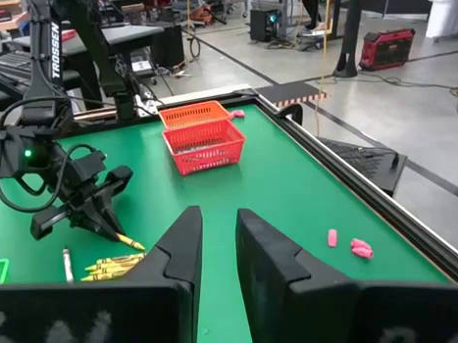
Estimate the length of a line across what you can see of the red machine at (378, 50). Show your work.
Real size ≈ 50.9 cm
Opposite edges: (361, 53), (410, 47)
Size in the image = √((410 - 361)² + (53 - 47)²) = 49 px
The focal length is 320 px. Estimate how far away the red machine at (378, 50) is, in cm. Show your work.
Distance = focal length × real size / size in the image = 320 × 50.9 / 49 = 332.4 cm
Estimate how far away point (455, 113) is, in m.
2.437
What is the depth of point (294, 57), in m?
3.805
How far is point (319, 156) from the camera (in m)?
0.633
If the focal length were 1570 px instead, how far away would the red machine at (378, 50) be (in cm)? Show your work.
Distance = focal length × real size / size in the image = 1570 × 50.9 / 49 = 1630.9 cm
